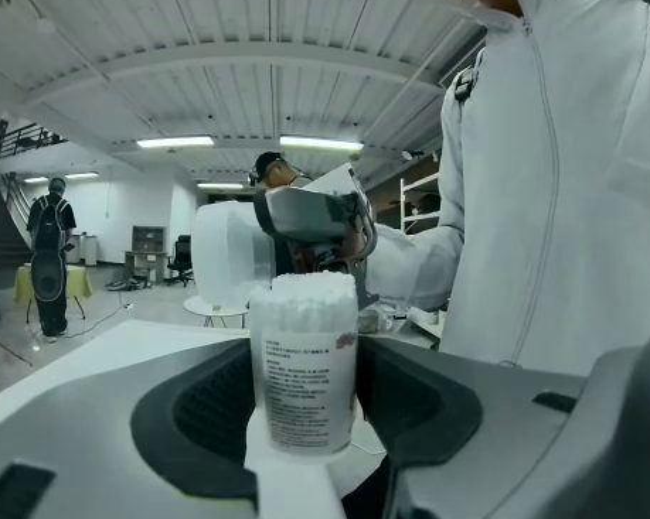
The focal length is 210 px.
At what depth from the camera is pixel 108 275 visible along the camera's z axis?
3.435 m

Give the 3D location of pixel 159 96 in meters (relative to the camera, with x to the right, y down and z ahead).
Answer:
(-2.176, -2.127, 1.875)

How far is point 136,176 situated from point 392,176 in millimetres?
5841

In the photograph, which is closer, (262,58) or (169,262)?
(262,58)

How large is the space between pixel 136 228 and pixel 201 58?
4292mm

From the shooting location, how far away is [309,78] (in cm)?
197.5

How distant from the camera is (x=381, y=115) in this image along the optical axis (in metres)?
2.448

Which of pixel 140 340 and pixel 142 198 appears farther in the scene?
pixel 142 198

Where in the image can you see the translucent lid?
(227, 256)

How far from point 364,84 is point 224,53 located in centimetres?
161.6

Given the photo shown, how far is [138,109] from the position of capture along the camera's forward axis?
2.003m

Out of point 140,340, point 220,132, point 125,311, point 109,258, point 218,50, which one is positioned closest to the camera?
point 140,340

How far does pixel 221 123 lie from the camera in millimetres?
2825

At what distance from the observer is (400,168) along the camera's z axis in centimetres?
414.0

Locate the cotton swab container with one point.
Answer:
(303, 364)

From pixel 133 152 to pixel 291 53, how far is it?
147.90 inches

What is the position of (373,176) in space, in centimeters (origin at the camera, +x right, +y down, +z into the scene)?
(117.8, -198.0, 486.9)

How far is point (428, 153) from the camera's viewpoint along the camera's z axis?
11.412 feet

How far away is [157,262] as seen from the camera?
4.158 metres
